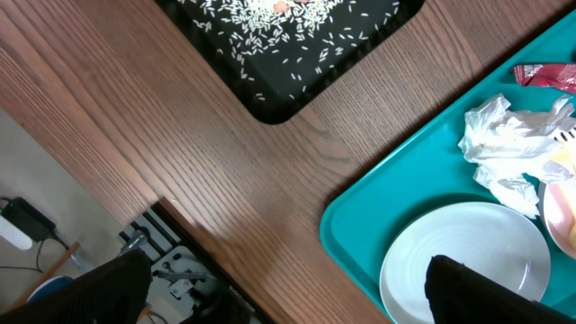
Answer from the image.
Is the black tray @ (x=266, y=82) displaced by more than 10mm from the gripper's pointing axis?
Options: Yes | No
Yes
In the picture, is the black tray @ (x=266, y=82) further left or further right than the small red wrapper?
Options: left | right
left
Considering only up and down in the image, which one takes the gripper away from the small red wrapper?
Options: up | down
down
